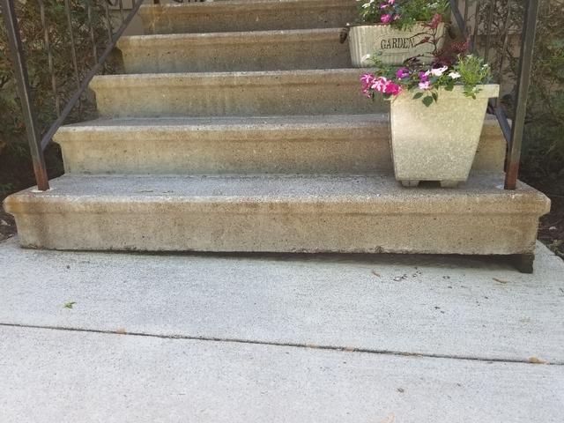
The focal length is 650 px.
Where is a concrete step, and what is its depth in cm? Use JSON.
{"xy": [278, 212], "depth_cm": 180.5}
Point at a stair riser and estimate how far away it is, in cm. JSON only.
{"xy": [273, 231], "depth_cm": 183.3}
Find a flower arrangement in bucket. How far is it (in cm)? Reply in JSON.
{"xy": [433, 115], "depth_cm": 171.1}
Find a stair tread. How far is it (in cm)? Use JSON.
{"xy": [288, 189], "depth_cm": 185.6}
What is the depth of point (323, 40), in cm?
232.9
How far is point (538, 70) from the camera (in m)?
2.092
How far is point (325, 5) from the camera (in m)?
2.526
